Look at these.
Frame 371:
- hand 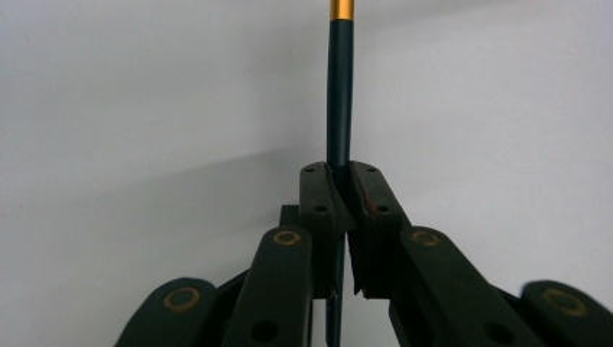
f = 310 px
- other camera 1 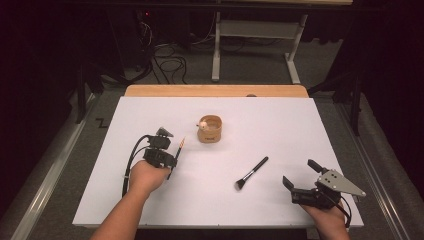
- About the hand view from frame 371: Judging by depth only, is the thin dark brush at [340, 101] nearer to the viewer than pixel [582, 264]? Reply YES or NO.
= YES
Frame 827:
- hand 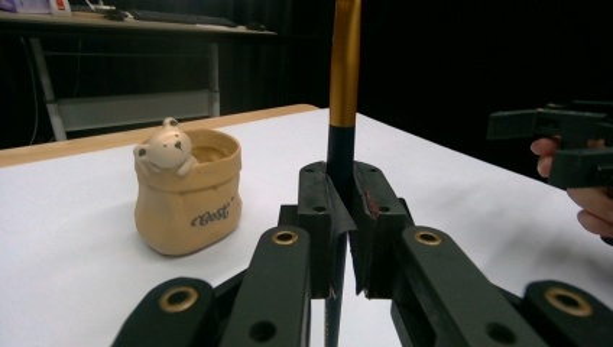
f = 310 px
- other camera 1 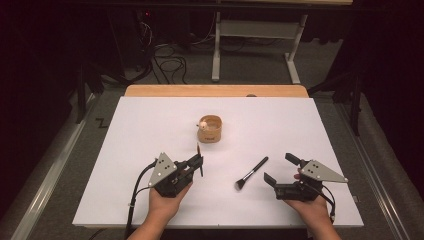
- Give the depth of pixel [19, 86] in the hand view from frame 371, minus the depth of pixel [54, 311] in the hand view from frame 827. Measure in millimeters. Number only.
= -86
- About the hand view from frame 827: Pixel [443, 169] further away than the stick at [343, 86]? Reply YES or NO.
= YES
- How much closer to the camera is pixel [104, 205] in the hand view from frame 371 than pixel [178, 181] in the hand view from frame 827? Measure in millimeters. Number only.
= 103
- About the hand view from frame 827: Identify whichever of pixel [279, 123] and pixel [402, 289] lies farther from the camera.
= pixel [279, 123]
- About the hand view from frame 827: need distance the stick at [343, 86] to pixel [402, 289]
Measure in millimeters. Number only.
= 54
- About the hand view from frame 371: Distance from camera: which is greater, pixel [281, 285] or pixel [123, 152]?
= pixel [123, 152]
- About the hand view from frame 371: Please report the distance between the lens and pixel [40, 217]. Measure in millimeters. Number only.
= 106
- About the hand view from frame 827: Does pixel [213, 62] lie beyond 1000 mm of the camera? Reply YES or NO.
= YES
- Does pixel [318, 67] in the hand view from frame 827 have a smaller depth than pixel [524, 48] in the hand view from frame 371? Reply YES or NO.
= NO
